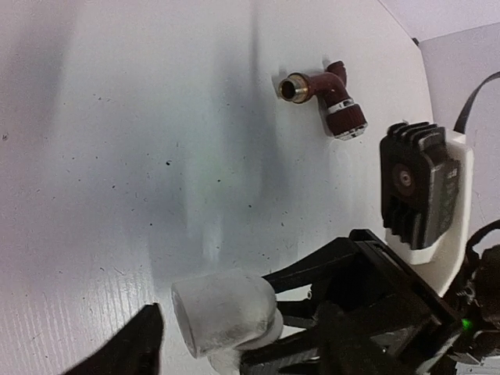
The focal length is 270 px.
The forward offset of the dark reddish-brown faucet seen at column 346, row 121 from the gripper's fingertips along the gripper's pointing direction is 17.9 cm.
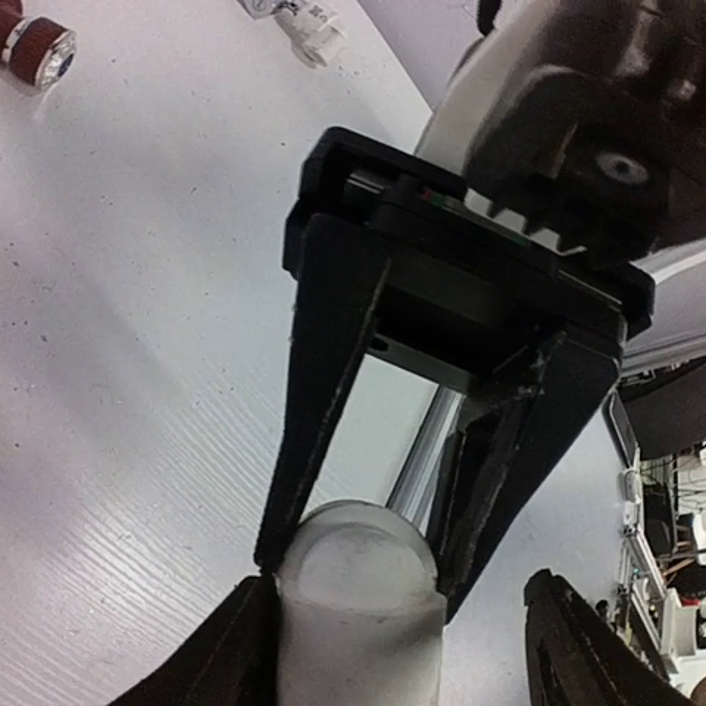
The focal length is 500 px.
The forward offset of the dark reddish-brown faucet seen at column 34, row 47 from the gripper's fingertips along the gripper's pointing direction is 17.0 cm.
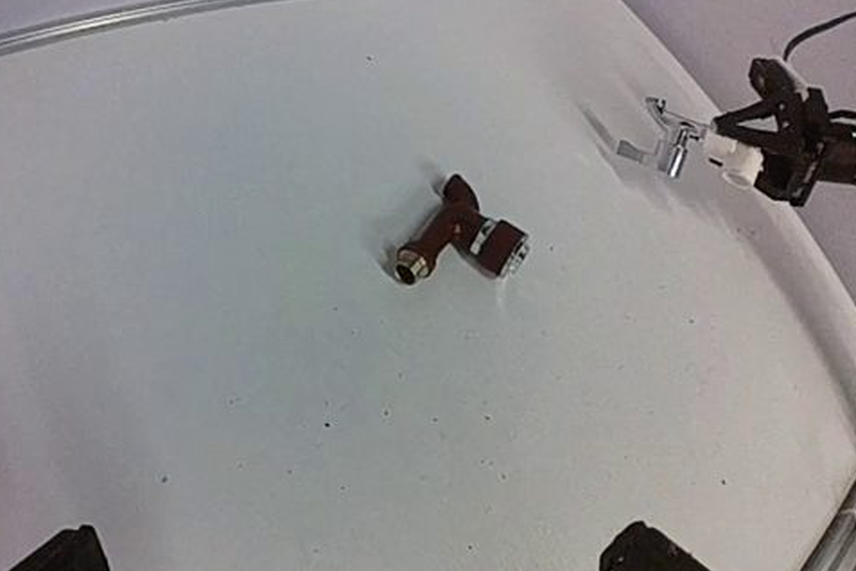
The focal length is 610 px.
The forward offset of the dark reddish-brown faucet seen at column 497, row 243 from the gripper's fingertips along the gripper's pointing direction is 33.1 cm.
